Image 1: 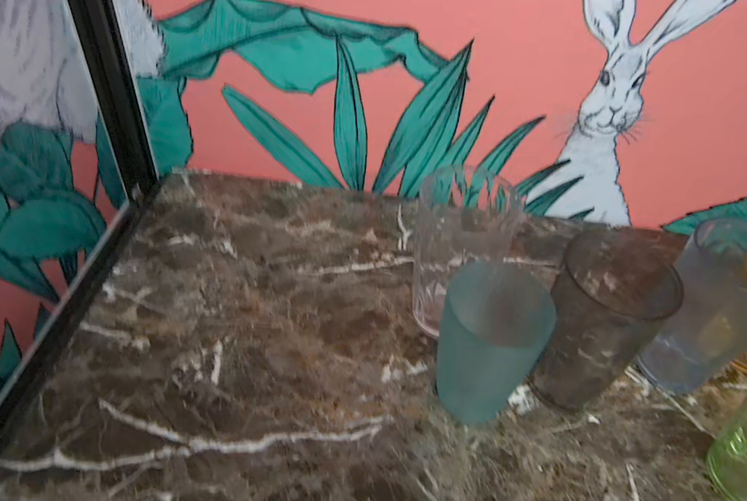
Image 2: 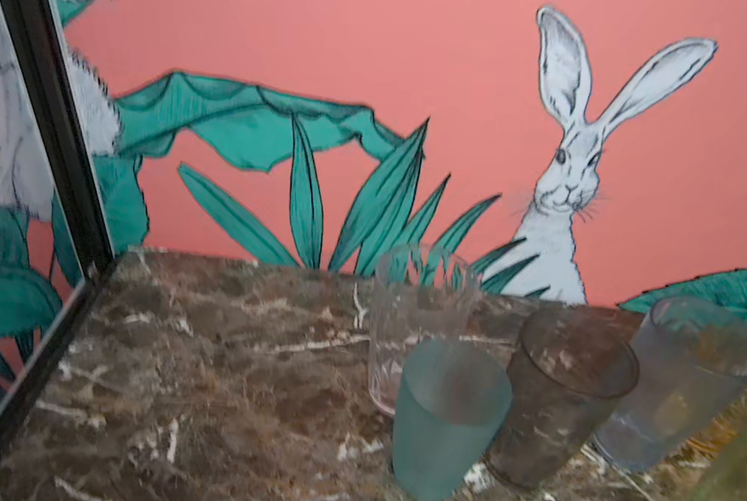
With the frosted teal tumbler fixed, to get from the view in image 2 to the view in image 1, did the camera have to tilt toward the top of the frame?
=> No.
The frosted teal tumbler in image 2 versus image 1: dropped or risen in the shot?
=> Dropped.
